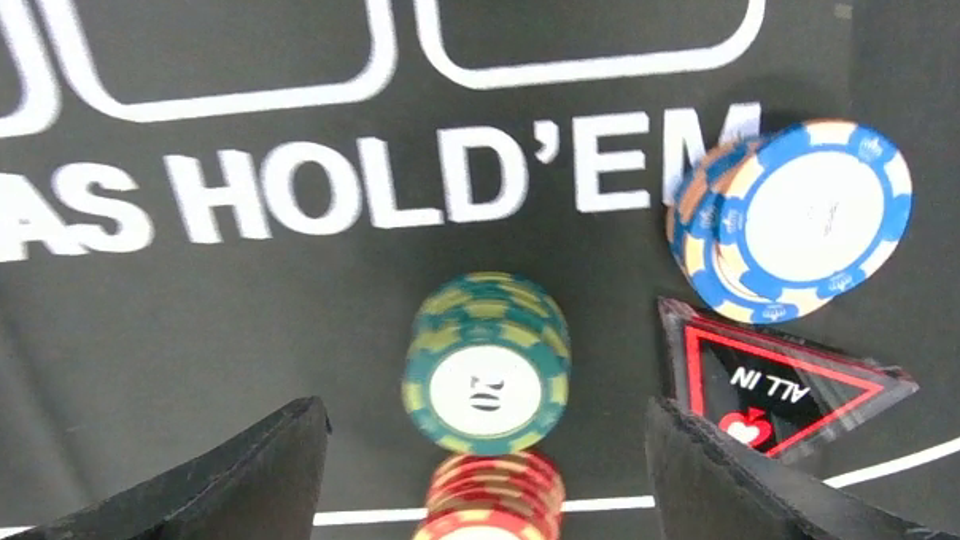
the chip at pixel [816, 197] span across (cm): 4.0
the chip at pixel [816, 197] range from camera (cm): 14.2
